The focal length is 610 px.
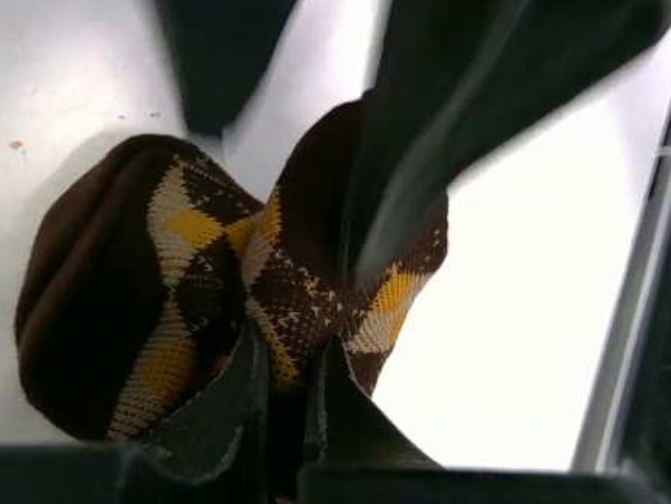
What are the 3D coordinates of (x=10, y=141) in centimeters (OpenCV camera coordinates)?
(-8.2, -2.8, 15.1)

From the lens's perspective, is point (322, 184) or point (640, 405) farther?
point (640, 405)

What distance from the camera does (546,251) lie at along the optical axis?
11.10 inches

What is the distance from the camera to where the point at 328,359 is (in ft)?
0.39

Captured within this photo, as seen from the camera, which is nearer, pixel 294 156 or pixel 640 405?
pixel 294 156

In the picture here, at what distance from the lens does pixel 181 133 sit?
0.592 feet

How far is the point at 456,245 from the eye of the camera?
0.24 metres

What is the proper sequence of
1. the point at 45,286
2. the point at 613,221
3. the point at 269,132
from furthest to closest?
the point at 613,221 > the point at 269,132 > the point at 45,286

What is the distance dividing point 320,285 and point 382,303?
0.02m

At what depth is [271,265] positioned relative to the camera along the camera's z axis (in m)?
0.14

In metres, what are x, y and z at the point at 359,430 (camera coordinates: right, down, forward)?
(0.003, 0.025, 0.086)

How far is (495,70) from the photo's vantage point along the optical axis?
4.03 inches

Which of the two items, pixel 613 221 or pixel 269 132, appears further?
pixel 613 221

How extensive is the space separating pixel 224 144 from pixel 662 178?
11.84 inches

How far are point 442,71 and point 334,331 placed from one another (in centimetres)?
7.5

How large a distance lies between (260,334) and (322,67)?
4.92 inches

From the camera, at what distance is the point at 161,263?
0.15m

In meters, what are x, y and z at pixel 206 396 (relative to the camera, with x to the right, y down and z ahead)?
(-0.021, 0.023, 0.096)

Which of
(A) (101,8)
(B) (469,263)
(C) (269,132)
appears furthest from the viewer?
(B) (469,263)

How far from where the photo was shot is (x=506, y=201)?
0.889ft

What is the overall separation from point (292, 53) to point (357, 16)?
4.2 cm

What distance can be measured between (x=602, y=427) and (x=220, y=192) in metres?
0.21

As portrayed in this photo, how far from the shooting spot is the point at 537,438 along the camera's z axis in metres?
0.25
